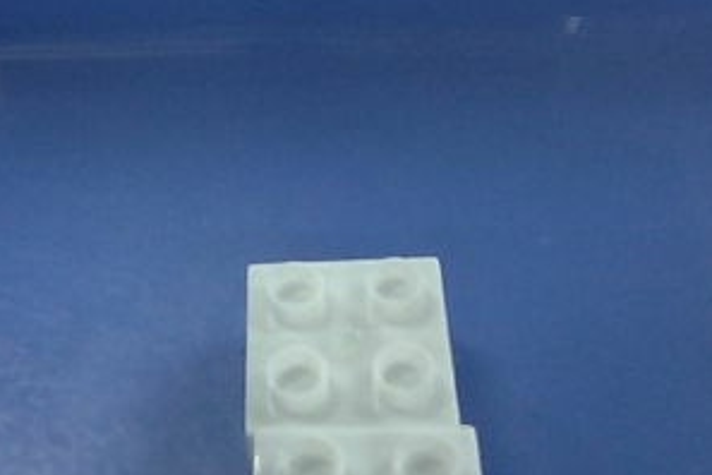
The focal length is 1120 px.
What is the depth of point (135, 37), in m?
0.256
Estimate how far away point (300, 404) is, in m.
0.166
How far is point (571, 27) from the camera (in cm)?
25.2
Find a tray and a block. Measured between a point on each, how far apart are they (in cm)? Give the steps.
Tray: pixel (684, 61), depth: about 24.3 cm
Block: pixel (348, 349), depth: about 17.4 cm
Offset across the image: about 9.3 cm
Depth offset = 24.3 - 17.4 = 6.9 cm
Distance = sqrt(offset across the image^2 + depth offset^2) = sqrt(9.3^2 + 6.9^2) = 11.6 cm
